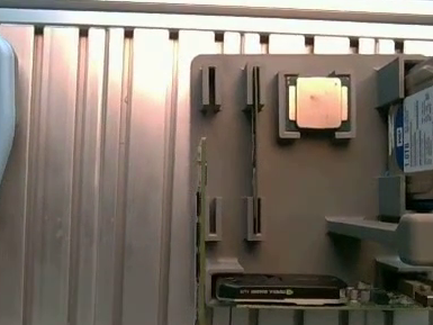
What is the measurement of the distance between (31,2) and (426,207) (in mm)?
371

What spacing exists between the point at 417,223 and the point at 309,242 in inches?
5.49

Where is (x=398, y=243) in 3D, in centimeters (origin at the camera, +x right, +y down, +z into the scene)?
(10.6, 4.8, 26.4)

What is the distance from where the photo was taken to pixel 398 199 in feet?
1.176

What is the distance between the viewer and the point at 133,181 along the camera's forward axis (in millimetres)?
383

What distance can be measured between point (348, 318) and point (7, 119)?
333mm

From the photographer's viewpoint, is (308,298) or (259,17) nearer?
(308,298)

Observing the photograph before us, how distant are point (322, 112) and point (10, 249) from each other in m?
0.291

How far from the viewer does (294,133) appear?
1.246 ft

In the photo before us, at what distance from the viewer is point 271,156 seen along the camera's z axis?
387 millimetres

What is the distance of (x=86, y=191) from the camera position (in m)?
0.379

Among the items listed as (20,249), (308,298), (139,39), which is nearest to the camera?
(308,298)

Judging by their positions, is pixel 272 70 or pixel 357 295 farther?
pixel 272 70

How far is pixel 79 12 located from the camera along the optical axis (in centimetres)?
39.3

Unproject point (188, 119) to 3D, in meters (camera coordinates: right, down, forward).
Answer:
(-0.025, -0.037, 0.391)

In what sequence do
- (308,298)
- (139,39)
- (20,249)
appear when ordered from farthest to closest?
(139,39), (20,249), (308,298)

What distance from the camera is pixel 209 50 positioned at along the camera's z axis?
0.400 m

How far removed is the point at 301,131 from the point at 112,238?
188 millimetres

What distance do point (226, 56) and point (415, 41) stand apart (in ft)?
0.558

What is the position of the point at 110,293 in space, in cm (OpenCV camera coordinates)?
(-9.2, 11.4, 37.1)

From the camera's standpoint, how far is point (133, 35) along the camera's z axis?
15.78 inches

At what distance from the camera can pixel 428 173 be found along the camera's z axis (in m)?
0.328
